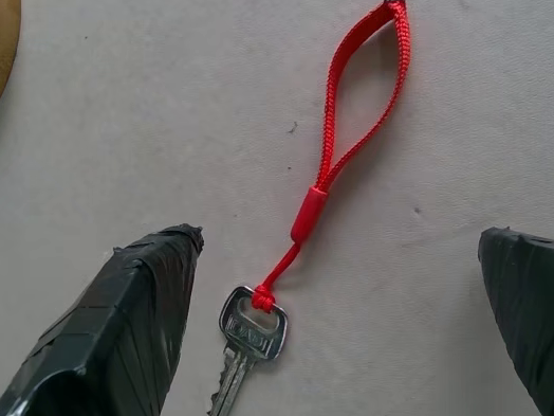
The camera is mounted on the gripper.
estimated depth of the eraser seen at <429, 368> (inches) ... Not visible
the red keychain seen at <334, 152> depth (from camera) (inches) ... 4.8
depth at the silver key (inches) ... 5.5
